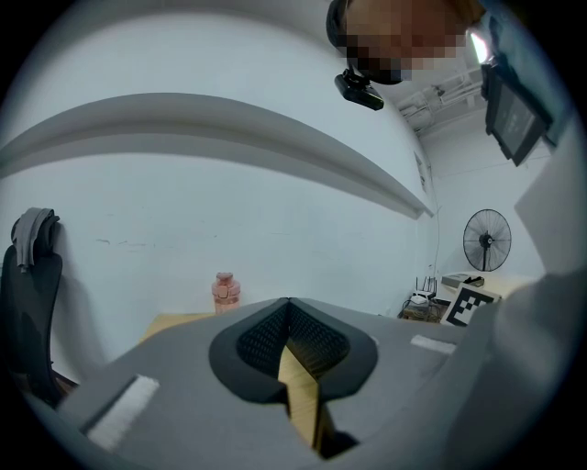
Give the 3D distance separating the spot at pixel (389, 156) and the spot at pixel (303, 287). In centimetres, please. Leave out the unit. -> 111.5
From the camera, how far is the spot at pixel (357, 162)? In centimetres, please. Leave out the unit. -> 73.2
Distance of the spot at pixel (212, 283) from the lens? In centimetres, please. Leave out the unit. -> 45.2
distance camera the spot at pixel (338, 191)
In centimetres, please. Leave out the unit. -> 78.1
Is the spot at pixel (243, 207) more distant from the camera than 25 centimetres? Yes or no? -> yes
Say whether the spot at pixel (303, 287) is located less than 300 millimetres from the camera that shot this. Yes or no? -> no
